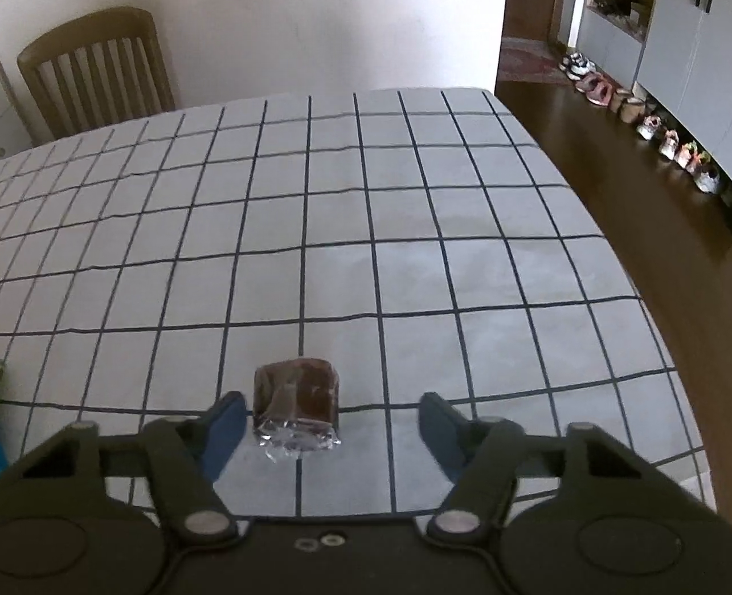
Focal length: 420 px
What is the depth value of the small brown foil-wrapped cake at (x=296, y=407)?
(1) 0.15 metres
(2) 0.27 metres
Answer: (1)
Work out how far the surface at (x=551, y=117) is from the camera's viewpoint.
(1) 1.67 metres
(2) 0.96 metres
Answer: (1)
Does the camera see the surface at (x=302, y=353) from a shorter distance than the surface at (x=530, y=503)?
(1) Yes
(2) No
Answer: (2)
